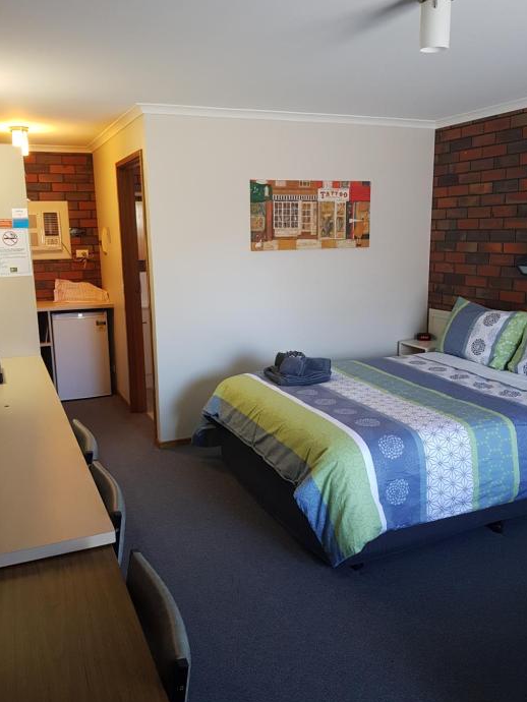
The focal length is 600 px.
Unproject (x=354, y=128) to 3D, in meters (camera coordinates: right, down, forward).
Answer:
(0.70, -1.71, 4.57)

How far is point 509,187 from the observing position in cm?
424

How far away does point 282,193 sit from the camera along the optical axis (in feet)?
14.5

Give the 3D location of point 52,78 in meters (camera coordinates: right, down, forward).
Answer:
(-1.13, -1.45, 3.15)

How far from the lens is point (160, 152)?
13.1ft

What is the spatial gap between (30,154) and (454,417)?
15.2 ft

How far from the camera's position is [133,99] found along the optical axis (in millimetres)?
3714

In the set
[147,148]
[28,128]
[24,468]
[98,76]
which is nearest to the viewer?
[24,468]

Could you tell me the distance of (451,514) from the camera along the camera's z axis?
9.53ft

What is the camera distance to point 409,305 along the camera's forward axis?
201 inches

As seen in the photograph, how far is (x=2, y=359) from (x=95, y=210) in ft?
9.52

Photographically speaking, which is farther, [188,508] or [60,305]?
[60,305]

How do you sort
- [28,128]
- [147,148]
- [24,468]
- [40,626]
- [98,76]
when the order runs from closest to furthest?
[40,626] → [24,468] → [98,76] → [147,148] → [28,128]

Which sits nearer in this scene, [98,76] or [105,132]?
[98,76]

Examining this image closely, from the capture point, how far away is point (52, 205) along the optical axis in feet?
18.6

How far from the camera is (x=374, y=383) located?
3721 mm

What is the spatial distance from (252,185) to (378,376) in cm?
166

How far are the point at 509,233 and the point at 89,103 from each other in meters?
3.01

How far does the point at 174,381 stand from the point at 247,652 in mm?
2300

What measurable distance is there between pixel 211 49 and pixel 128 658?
249 cm

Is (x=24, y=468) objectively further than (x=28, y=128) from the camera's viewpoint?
No

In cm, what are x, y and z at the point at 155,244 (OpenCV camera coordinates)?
(-74, -73, 408)

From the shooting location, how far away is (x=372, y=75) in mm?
3257
